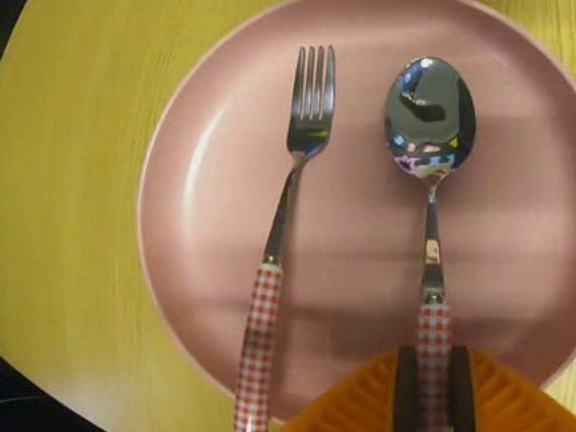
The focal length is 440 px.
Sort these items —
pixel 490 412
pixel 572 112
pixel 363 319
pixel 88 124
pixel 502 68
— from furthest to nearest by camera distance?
pixel 88 124 > pixel 363 319 > pixel 502 68 > pixel 572 112 > pixel 490 412

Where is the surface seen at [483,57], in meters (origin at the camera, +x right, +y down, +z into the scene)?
(0.075, -0.074, 0.151)

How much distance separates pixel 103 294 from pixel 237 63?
0.180 meters

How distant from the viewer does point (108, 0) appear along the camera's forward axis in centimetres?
29.9

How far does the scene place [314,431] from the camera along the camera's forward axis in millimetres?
96

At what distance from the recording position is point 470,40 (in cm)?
15.2

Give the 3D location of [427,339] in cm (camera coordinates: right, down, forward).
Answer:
(4.2, 4.6, 13.0)

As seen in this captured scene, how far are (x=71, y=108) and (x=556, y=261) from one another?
32.9cm

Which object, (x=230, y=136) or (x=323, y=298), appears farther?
(x=230, y=136)

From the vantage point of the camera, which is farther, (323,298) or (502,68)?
(323,298)

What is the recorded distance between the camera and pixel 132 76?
0.865 ft

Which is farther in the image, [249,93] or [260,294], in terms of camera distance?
[249,93]

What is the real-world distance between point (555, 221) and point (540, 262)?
19 mm

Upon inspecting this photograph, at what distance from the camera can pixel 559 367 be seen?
122 millimetres

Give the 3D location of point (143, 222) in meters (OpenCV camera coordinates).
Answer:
(-0.070, 0.004, 0.201)

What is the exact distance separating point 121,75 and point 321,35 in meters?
0.156

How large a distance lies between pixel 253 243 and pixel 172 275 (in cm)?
4.5

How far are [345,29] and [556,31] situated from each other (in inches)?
3.77

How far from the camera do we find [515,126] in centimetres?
14.7

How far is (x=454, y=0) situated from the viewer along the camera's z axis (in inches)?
5.70

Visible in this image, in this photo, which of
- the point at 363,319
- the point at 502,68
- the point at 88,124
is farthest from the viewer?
the point at 88,124

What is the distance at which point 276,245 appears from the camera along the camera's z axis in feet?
0.570

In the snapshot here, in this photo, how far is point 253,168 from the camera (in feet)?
0.656
